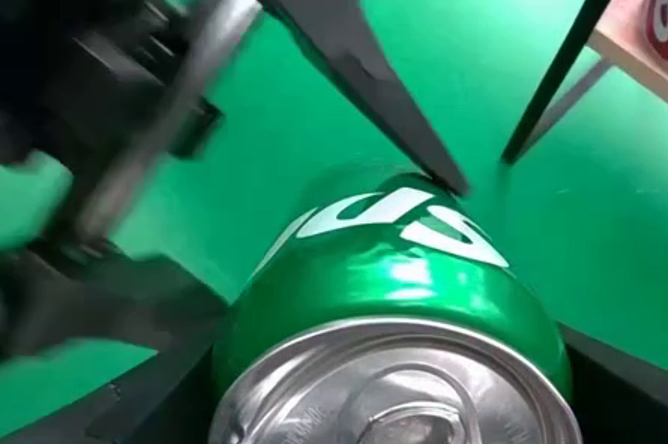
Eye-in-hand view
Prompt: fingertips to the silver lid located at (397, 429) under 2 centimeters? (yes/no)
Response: no

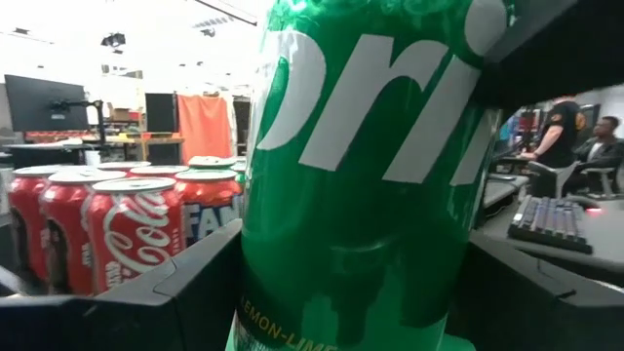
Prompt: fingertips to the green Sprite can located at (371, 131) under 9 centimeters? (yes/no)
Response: yes

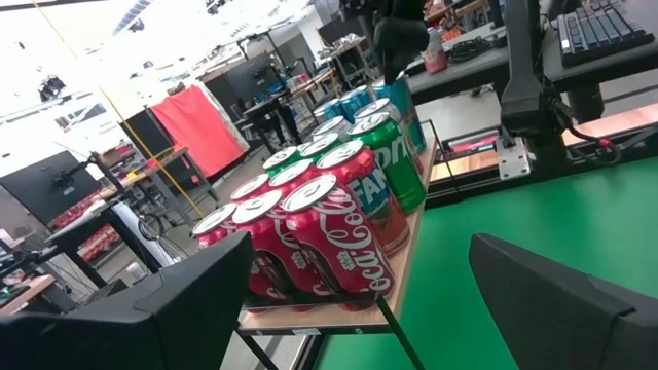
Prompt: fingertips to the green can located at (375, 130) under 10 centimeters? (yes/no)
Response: no

